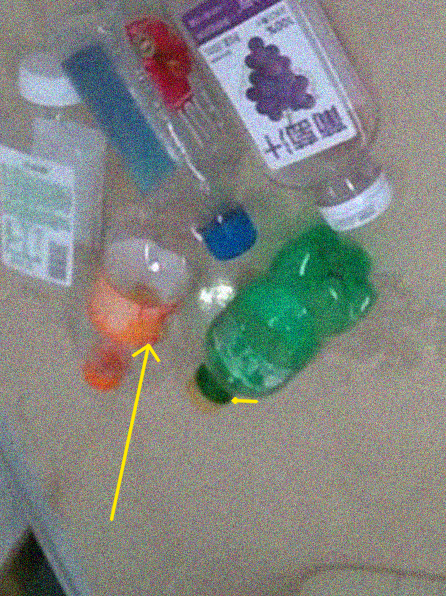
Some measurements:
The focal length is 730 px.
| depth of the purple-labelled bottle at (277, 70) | 345 millimeters |
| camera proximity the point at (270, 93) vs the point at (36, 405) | The point at (270, 93) |
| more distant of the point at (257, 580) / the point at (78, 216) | The point at (257, 580) |
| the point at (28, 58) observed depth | 402 millimeters |
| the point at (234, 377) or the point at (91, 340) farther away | The point at (91, 340) |
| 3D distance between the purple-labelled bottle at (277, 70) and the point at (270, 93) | 12 millimeters |
